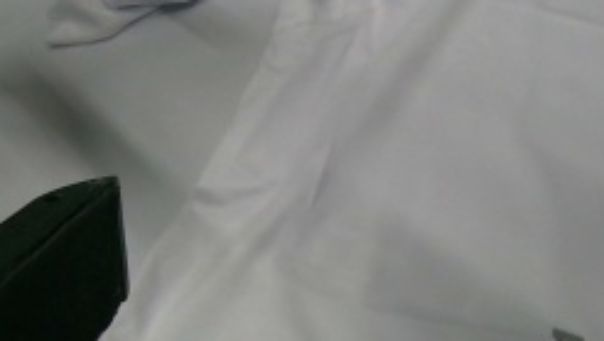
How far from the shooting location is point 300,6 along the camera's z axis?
258 mm

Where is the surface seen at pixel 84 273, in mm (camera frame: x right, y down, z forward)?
(-31, 15, 77)

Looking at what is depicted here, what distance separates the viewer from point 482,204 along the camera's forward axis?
198 mm

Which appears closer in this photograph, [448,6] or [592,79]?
[592,79]

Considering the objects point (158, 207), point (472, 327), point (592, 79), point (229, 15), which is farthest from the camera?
point (229, 15)

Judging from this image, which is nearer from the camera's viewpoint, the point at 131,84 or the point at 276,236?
the point at 276,236

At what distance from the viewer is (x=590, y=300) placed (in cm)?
17.1

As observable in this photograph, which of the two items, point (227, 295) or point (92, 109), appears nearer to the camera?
point (227, 295)

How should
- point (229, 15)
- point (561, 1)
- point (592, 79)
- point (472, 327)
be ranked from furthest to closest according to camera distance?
point (229, 15), point (561, 1), point (592, 79), point (472, 327)

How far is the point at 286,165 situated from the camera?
0.777 ft

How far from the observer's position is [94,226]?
0.08 metres

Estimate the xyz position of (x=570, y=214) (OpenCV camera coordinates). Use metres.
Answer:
(0.096, 0.016, 0.185)

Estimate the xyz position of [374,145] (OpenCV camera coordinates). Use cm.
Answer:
(3.1, -1.1, 22.6)

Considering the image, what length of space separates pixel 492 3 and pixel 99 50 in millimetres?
226

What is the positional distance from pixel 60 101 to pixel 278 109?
0.14m

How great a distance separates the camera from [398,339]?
0.615 feet

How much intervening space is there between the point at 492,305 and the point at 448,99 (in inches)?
3.45

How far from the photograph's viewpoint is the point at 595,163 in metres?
0.19

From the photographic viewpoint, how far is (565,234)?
0.18 meters

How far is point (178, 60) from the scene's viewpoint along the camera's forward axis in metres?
0.30

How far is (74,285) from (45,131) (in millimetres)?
262

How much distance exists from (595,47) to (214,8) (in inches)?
7.82

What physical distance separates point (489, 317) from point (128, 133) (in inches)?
7.81
